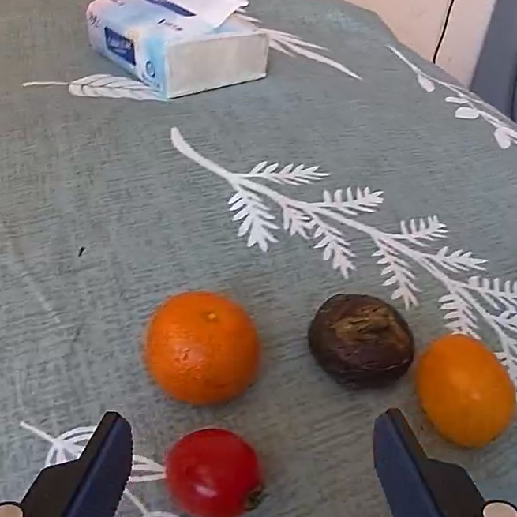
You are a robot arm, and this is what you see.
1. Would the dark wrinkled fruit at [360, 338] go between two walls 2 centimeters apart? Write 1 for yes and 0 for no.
0
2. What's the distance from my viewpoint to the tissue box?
28.8 centimeters
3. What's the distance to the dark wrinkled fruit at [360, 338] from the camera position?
17.5 centimeters
